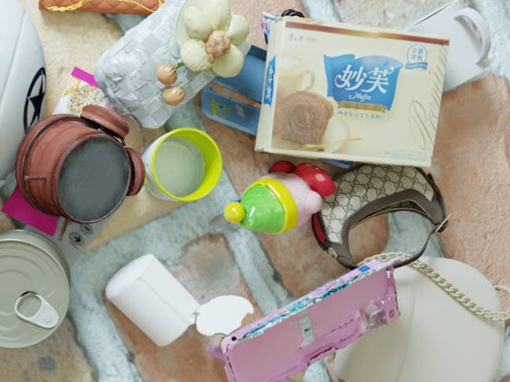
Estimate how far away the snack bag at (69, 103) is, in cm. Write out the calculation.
Endpoints: (94, 79), (22, 223)
Actual span: about 19.2 cm
Span in the image = sqrt((94 - 22)^2 + (223 - 79)^2) = 161 px
Focal length: about 790 px
Depth = focal length * actual span / span in the image = 790 * 19.2 / 161 = 94.2 cm
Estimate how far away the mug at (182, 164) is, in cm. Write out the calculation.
Endpoints: (144, 164), (222, 164)
Actual span: about 9.3 cm
Span in the image = 222 - 144 = 78 px
Depth = focal length * actual span / span in the image = 790 * 9.3 / 78 = 94.2 cm
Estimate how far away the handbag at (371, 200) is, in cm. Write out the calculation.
Endpoints: (314, 236), (437, 186)
Actual span: about 16.7 cm
Span in the image = sqrt((437 - 314)^2 + (236 - 186)^2) = 133 px
Depth = focal length * actual span / span in the image = 790 * 16.7 / 133 = 99.2 cm
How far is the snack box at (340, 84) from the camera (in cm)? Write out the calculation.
Endpoints: (264, 80), (441, 103)
Actual span: about 21.0 cm
Span in the image = sqrt((441 - 264)^2 + (103 - 80)^2) = 178 px
Depth = focal length * actual span / span in the image = 790 * 21.0 / 178 = 93.2 cm
